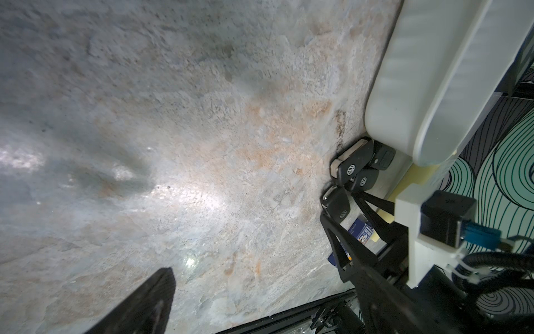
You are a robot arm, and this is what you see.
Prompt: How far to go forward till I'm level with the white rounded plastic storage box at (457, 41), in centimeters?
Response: The gripper's remaining advance to be level with the white rounded plastic storage box at (457, 41) is 9 centimeters.

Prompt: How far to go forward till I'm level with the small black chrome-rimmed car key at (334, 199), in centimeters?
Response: The gripper's remaining advance to be level with the small black chrome-rimmed car key at (334, 199) is 13 centimeters.

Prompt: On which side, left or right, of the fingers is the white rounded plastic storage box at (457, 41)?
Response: Horizontally, the white rounded plastic storage box at (457, 41) is offset from the gripper to the right.

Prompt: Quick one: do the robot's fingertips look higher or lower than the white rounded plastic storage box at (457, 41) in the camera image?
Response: The robot's fingertips are lower in the camera image.

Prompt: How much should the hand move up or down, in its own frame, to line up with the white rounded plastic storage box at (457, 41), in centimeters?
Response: In the end effector's frame, the vertical correction needed to align with the white rounded plastic storage box at (457, 41) is 10 centimeters up.

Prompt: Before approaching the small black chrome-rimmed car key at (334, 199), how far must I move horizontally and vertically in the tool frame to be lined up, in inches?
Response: The in-plane displacement from the gripper axis to the small black chrome-rimmed car key at (334, 199) amounts to 3 inches to the right and 2 inches down.

